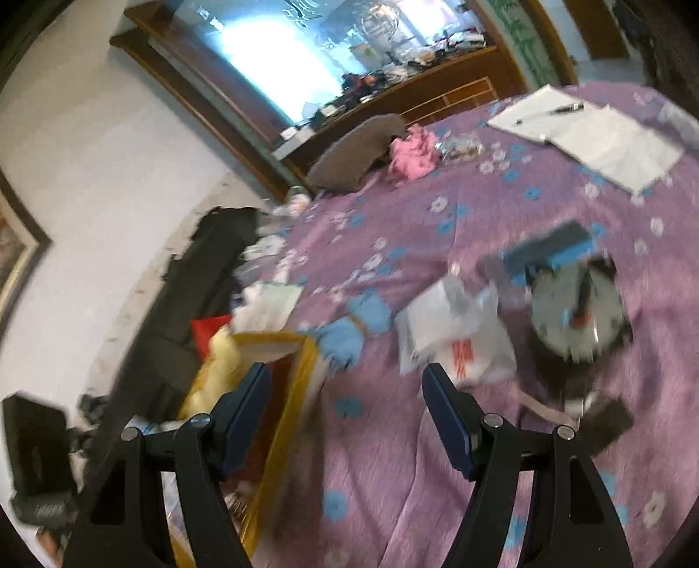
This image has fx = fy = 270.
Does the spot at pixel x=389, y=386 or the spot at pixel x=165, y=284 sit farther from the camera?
Between the spot at pixel x=165, y=284 and the spot at pixel x=389, y=386, the one that lies farther from the camera is the spot at pixel x=165, y=284.
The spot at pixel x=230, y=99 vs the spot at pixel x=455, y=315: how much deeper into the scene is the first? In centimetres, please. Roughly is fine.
The distance from the camera to the spot at pixel x=230, y=99 exceeds that to the spot at pixel x=455, y=315 by 86 cm.
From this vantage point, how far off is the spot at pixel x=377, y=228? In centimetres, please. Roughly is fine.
In this image, the depth of the spot at pixel x=377, y=228 is roughly 36 cm.
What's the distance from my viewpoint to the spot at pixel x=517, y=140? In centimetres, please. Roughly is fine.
The distance between the lens and the spot at pixel x=517, y=140 is 29 cm.
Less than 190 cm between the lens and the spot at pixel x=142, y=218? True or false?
true
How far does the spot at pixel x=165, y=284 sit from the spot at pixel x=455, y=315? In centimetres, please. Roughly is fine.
distance from the spot at pixel x=455, y=315 to the spot at pixel x=165, y=284 is roughly 140 cm
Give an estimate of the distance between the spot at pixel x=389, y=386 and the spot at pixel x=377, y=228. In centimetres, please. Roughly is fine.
distance from the spot at pixel x=389, y=386 to the spot at pixel x=377, y=228 is roughly 23 cm
